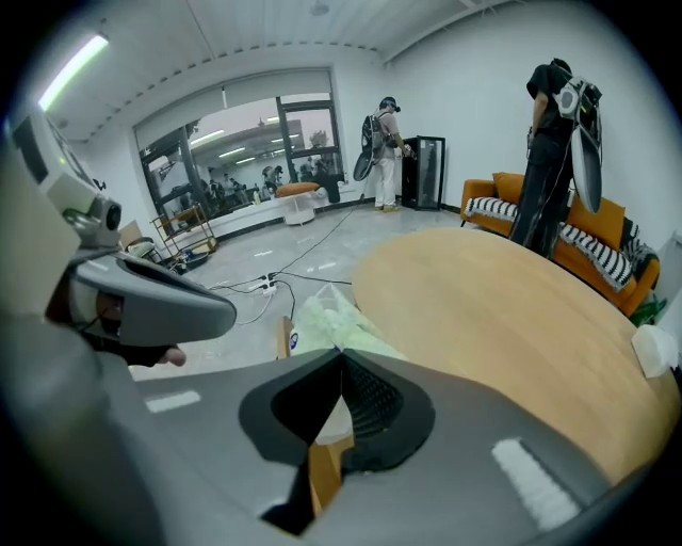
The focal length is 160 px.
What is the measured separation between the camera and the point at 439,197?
6.384 feet

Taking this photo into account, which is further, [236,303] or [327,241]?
[327,241]

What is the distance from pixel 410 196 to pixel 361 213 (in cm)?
79.7

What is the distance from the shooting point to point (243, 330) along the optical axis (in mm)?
762

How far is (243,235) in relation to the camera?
2.270 m

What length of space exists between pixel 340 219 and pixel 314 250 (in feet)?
2.895

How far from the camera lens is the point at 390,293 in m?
0.240

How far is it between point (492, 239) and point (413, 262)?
0.916 feet

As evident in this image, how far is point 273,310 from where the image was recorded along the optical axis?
0.869 meters

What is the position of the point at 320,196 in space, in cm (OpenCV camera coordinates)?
(-38.4, -115.6, 244.0)

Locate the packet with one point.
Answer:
(333, 325)

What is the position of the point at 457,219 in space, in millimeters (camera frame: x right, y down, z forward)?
(1396, -614, 1704)

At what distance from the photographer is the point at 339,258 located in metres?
1.246

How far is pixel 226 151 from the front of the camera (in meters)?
1.835

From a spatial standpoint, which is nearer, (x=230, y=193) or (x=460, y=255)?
(x=460, y=255)

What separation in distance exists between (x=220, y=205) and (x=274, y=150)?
1233 mm

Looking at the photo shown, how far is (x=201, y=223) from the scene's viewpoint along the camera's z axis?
188.1cm

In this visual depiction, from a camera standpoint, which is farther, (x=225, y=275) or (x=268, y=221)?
(x=268, y=221)
